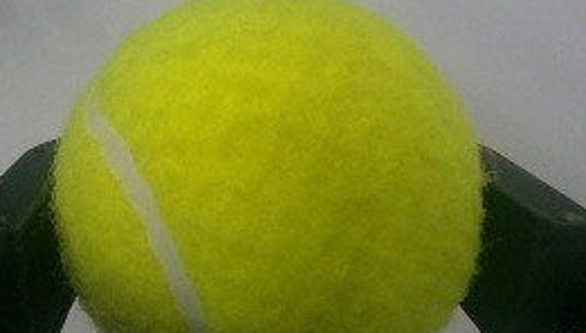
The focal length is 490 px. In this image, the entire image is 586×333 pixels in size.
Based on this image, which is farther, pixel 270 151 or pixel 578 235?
pixel 578 235

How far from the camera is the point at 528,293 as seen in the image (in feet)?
0.260

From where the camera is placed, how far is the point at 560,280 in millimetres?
79

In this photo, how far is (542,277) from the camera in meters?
0.078

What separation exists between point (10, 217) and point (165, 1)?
18.4cm

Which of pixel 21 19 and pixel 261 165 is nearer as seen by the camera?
pixel 261 165

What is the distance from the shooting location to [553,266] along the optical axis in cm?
7.8

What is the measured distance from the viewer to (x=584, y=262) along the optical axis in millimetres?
78

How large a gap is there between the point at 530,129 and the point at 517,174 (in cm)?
9.5

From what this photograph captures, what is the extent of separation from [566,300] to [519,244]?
1.1cm

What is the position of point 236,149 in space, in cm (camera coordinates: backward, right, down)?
(-5.2, -0.6, -0.2)

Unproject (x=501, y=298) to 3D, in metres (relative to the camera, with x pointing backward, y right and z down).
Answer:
(-0.084, 0.033, 0.021)

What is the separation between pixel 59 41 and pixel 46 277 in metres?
0.186

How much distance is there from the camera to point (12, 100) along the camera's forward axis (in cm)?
21.2

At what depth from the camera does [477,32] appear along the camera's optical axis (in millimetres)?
197

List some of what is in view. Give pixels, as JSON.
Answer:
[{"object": "yellow-green tennis ball", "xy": [272, 196]}]

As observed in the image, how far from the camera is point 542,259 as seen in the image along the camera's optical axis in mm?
77

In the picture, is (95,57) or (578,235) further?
(95,57)
